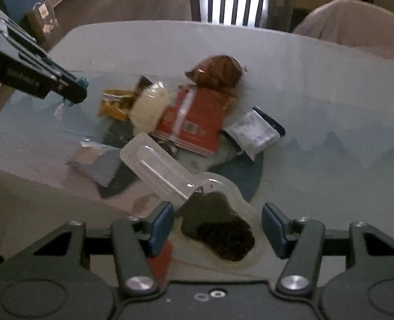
Question: How far back is the surface at [7, 129] relative to the surface at [350, 151], as seen by the camera?
Answer: about 86 mm

Question: is the camera less than 70 mm away from the dark lollipop @ [217, 224]
Yes or no?
Answer: no

Question: How much extra distance from the camera does the surface at [48, 32] have compared with the surface at [141, 82]?
Answer: about 1474 mm

